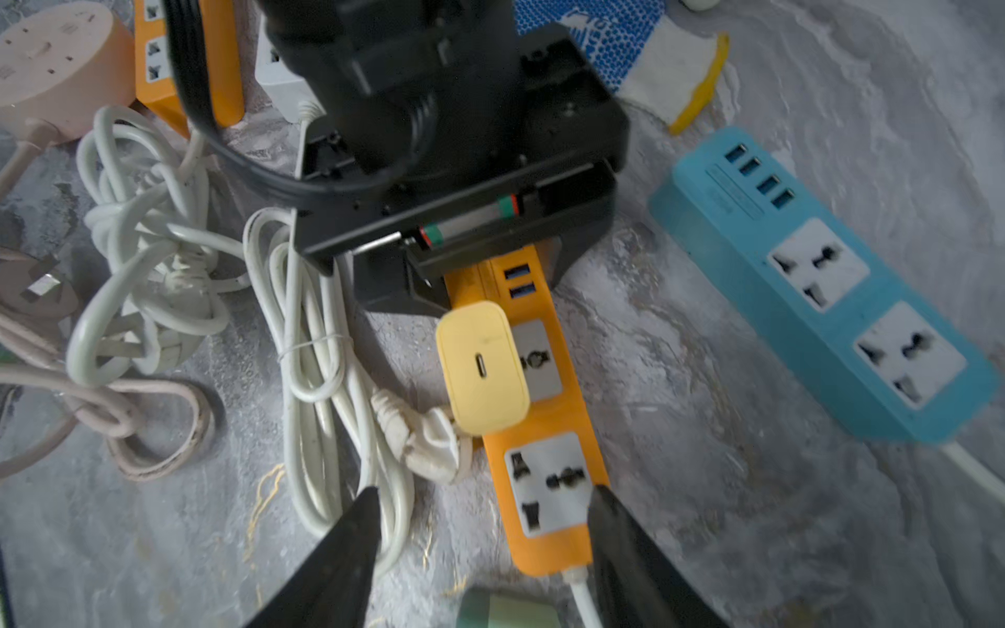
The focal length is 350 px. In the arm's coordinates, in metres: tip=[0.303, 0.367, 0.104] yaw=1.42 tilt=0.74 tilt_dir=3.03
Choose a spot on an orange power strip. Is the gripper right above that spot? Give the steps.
Orange power strip: at (566, 416)
Going straight down, the gripper lands at: (495, 474)
Error right in the image ≈ 0.031 m
Error up in the image ≈ 0.023 m
Image right, in the arm's axes = (cos(yaw), sin(yaw)) = (cos(1.42), sin(1.42)) = (0.150, 0.989)
Image up, in the arm's axes = (-sin(yaw), cos(yaw)) = (-0.989, 0.150)
Move = error right · image right + error up · image up = 0.031 · (0.150, 0.989) + 0.023 · (-0.989, 0.150) = (-0.018, 0.034) m
Goal = tip + move = (0.303, 0.367) + (-0.018, 0.034) = (0.285, 0.401) m
Distance to move = √((-0.018)² + 0.034²) = 0.038 m
Lined up (within 0.02 m)? 0.038 ≥ 0.02, so no
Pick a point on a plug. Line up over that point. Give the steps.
Plug: at (481, 366)
Going straight down, the gripper lands at: (495, 474)
Error right in the image ≈ -0.005 m
Error up in the image ≈ 0.039 m
Image right, in the arm's axes = (cos(yaw), sin(yaw)) = (cos(1.42), sin(1.42)) = (0.150, 0.989)
Image up, in the arm's axes = (-sin(yaw), cos(yaw)) = (-0.989, 0.150)
Move = error right · image right + error up · image up = -0.005 · (0.150, 0.989) + 0.039 · (-0.989, 0.150) = (-0.039, 0.001) m
Goal = tip + move = (0.303, 0.367) + (-0.039, 0.001) = (0.264, 0.368) m
Distance to move = √((-0.039)² + 0.001²) = 0.039 m
Already lined up (within 0.02 m)? 0.039 ≥ 0.02, so no
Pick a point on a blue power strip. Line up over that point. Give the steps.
Blue power strip: at (816, 304)
Going straight down, the gripper lands at: (495, 474)
Error right in the image ≈ 0.150 m
Error up in the image ≈ 0.070 m
Image right, in the arm's axes = (cos(yaw), sin(yaw)) = (cos(1.42), sin(1.42)) = (0.150, 0.989)
Image up, in the arm's axes = (-sin(yaw), cos(yaw)) = (-0.989, 0.150)
Move = error right · image right + error up · image up = 0.150 · (0.150, 0.989) + 0.070 · (-0.989, 0.150) = (-0.047, 0.159) m
Goal = tip + move = (0.303, 0.367) + (-0.047, 0.159) = (0.256, 0.526) m
Distance to move = √((-0.047)² + 0.159²) = 0.166 m
Already lined up (within 0.02 m)? 0.166 ≥ 0.02, so no
